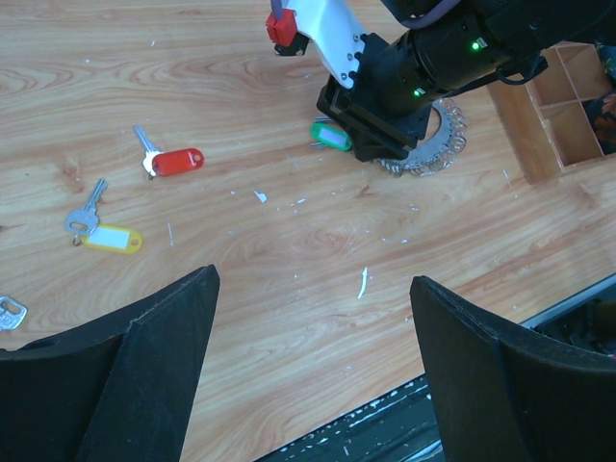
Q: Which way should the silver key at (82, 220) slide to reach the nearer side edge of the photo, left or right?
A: left
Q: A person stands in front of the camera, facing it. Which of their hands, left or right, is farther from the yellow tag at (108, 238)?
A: left
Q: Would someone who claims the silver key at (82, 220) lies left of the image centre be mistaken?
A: no
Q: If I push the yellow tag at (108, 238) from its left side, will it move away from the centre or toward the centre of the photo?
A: toward the centre
